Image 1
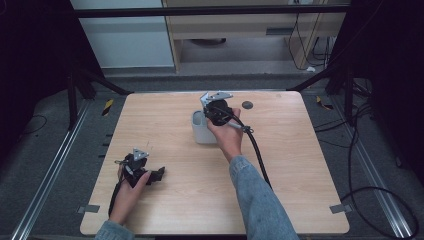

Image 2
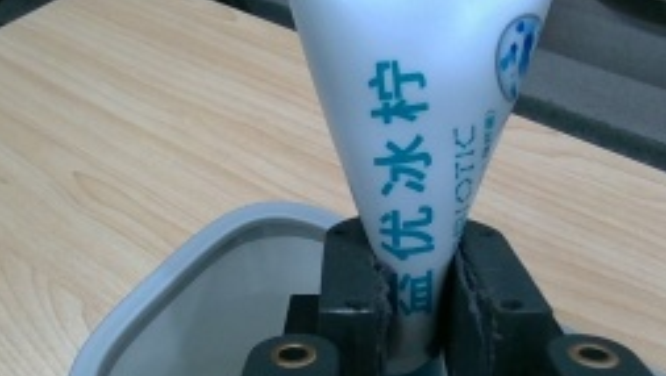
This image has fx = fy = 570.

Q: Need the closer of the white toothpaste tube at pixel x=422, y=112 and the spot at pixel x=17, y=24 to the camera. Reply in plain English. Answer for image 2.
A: Pretty sure it's the white toothpaste tube at pixel x=422, y=112.
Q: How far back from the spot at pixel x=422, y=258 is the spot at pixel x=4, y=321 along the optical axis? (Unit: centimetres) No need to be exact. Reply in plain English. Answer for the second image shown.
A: Roughly 17 cm.
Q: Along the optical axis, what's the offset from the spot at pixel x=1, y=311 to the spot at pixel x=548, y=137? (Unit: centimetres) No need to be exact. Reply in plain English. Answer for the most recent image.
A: By about 8 cm.
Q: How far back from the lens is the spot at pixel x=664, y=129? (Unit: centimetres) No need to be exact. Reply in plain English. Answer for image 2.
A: Roughly 125 cm from the viewpoint.
